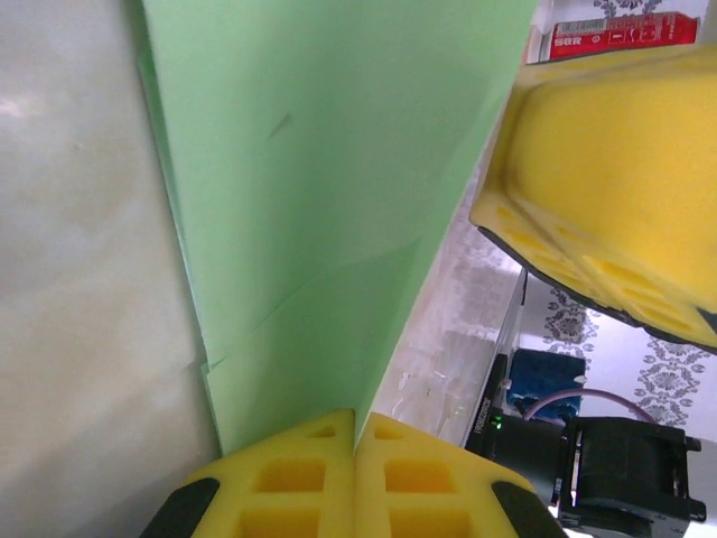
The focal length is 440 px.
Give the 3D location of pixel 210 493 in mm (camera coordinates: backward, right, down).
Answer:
(-60, -19, 30)

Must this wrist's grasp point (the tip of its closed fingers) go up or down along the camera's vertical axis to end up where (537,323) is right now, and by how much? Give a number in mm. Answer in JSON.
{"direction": "down", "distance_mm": 42}

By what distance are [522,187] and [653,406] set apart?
2.367 ft

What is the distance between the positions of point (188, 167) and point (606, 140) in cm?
5.3

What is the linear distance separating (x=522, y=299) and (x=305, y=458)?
0.622 meters

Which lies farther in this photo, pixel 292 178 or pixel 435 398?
pixel 435 398

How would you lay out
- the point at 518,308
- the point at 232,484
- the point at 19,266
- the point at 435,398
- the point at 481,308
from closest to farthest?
the point at 19,266 → the point at 232,484 → the point at 435,398 → the point at 481,308 → the point at 518,308

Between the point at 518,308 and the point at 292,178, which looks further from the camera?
the point at 518,308

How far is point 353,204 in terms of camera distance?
7.1 cm

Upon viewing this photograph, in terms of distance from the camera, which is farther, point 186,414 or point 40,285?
point 186,414

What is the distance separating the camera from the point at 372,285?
75 millimetres

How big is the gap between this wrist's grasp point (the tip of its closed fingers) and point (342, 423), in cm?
1.1

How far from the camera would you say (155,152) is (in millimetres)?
53

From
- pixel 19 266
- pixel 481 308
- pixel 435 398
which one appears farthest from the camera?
pixel 481 308

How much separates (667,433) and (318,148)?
378 mm

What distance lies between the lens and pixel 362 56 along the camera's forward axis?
0.062 meters

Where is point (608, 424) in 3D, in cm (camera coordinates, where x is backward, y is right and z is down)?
(-34.2, 20.2, 11.9)

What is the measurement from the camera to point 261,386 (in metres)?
0.076

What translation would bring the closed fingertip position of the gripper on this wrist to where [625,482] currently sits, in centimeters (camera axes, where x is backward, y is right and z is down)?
(-21.6, 19.4, 11.5)

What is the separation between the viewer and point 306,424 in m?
0.083

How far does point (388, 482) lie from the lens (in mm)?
71

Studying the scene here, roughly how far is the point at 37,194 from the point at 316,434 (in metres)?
0.058

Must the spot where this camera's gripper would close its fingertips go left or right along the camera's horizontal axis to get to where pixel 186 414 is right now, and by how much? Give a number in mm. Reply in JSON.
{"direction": "left", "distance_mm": 25}

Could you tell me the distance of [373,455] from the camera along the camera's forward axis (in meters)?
0.071

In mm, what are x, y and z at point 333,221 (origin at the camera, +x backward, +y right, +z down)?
(-72, -3, -8)

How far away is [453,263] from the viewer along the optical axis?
0.691 ft
